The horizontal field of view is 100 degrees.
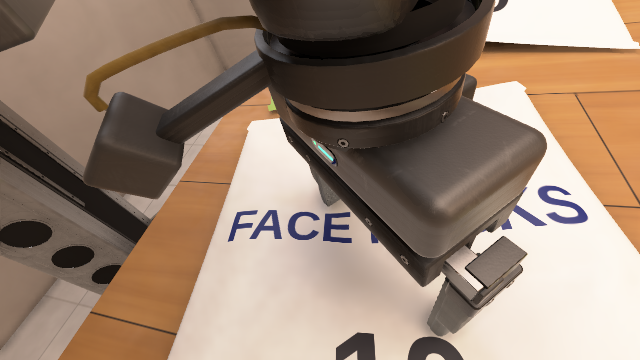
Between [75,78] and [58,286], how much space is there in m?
0.895

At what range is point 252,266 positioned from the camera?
0.197 m

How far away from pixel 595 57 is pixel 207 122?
16.67 inches

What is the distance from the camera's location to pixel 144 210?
1.327 m

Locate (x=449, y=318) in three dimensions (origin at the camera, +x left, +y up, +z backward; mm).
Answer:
(-61, -65, -127)

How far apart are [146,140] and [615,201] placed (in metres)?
0.293

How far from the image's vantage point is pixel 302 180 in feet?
0.848

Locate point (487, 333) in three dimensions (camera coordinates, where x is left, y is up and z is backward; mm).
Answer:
(-95, -87, -154)

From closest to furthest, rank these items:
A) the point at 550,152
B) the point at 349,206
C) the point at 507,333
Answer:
the point at 349,206 < the point at 507,333 < the point at 550,152

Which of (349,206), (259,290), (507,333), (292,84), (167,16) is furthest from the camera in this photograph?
(167,16)

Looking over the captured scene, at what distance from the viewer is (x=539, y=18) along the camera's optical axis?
350 mm

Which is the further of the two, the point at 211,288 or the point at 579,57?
the point at 579,57

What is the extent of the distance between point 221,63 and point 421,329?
2.349 meters

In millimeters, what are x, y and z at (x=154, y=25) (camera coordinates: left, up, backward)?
(947, 884, -1551)

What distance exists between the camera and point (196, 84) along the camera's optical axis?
188.2 cm

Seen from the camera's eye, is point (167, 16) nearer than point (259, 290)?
No

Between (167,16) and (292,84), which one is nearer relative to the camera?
(292,84)

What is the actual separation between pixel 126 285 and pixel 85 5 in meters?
1.586

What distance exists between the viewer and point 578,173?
0.660 ft

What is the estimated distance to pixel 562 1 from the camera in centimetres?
36.3

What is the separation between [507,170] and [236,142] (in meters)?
0.305

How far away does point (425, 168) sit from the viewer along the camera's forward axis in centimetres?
7.6

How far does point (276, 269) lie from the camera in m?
0.193
